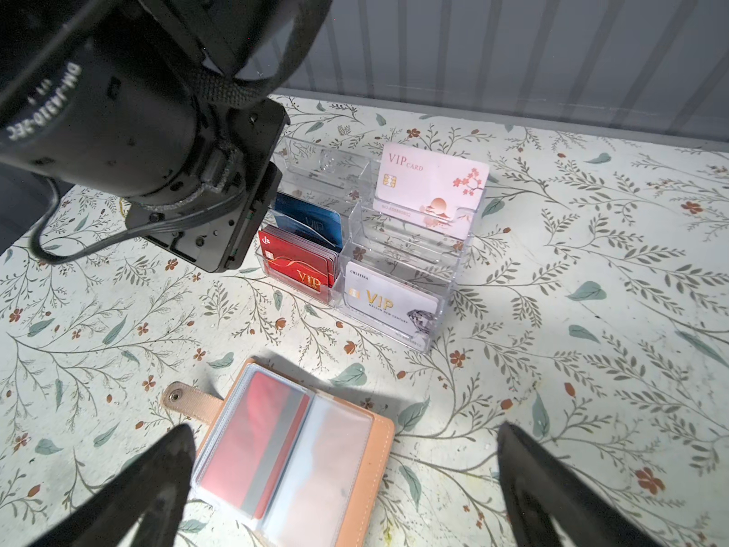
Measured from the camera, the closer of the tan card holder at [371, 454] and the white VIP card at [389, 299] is the tan card holder.
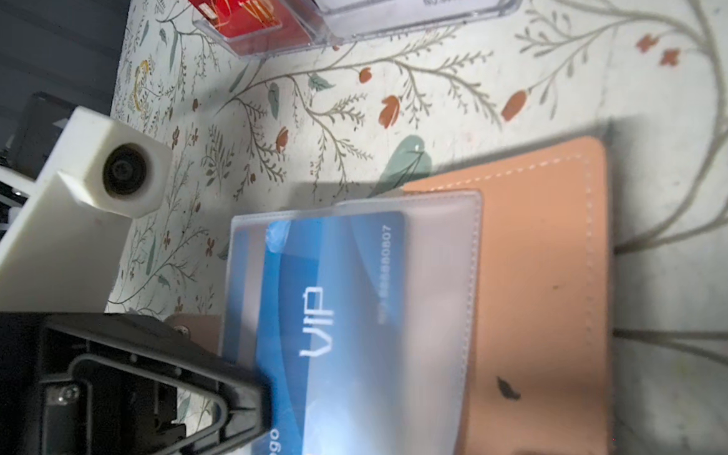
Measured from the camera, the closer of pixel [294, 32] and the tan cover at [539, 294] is the tan cover at [539, 294].
